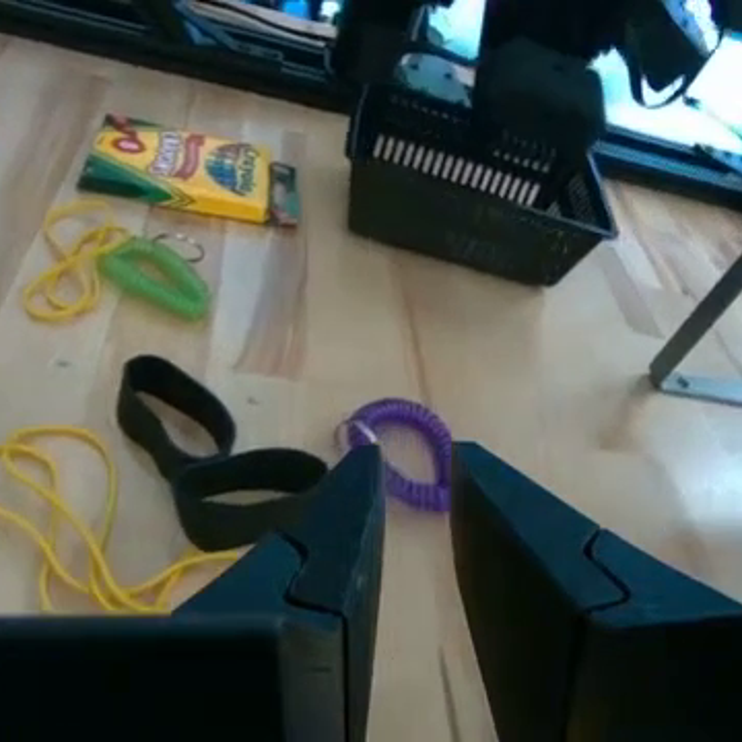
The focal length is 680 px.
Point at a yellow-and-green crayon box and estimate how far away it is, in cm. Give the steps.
Location: (200, 174)
Edges: (91, 151), (297, 192)
Apparent span = sqrt((297 - 91)^2 + (192 - 151)^2) = 210 px
True span: about 11.5 cm
Distance = focal length * true span / apparent span = 680 * 11.5 / 210 = 37.2 cm
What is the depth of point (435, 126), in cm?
45.2
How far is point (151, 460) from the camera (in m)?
0.247
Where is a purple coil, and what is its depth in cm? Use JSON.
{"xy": [390, 413], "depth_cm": 28.7}
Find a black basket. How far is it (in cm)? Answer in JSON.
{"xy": [466, 194], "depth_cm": 37.2}
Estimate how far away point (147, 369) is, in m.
0.260
